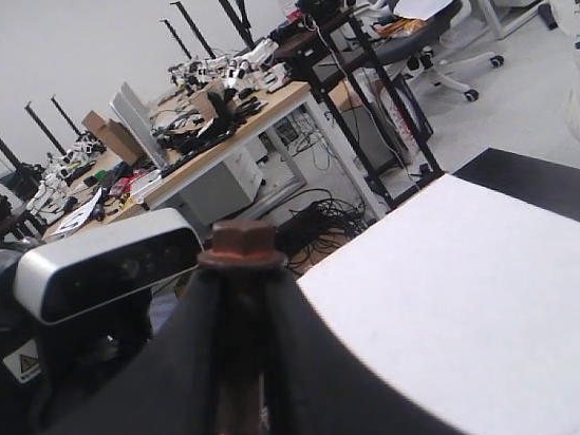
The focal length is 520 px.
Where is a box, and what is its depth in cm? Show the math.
Pixel: (116, 137)
Edge pixels: (90, 113), (138, 159)
Size in the image = √((138 - 90)² + (159 - 113)²) = 66 px
Actual size ≈ 28.1 cm
Distance from the camera = focal length × actual size / size in the image = 520 × 28.1 / 66 = 221.4 cm
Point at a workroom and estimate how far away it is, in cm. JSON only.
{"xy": [243, 186], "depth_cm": 327.1}
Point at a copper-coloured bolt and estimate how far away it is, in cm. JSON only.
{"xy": [243, 244], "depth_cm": 11.3}
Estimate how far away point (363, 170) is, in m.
2.246
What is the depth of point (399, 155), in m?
2.514
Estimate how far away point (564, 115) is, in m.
2.110
